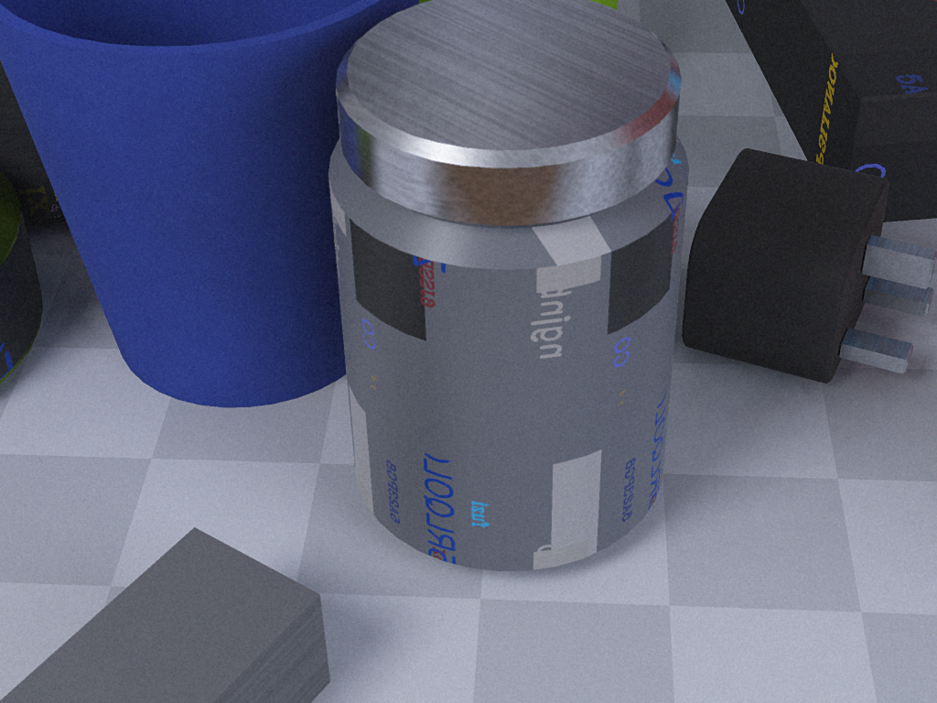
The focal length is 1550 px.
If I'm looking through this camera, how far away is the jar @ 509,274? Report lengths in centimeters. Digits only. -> 25.4
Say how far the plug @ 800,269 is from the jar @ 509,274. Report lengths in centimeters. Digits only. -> 9.9
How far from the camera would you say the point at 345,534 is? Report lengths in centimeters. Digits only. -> 31.6
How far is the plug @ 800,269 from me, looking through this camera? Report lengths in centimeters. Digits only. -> 32.9
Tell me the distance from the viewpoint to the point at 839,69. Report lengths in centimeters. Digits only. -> 38.7
